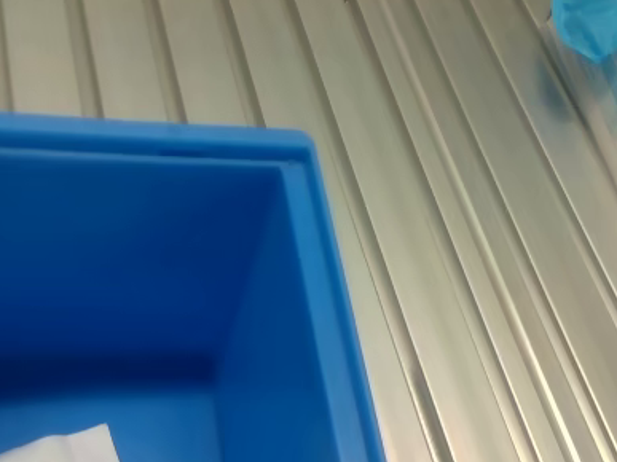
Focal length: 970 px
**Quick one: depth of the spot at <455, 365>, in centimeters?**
43.3 centimeters from the camera.

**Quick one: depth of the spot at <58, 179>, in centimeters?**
29.5 centimeters from the camera.

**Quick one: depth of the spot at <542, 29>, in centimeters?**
61.1 centimeters from the camera.

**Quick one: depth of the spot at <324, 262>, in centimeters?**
29.1 centimeters from the camera.

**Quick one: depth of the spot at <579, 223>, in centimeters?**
51.2 centimeters from the camera.

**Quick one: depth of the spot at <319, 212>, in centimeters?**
30.0 centimeters from the camera.

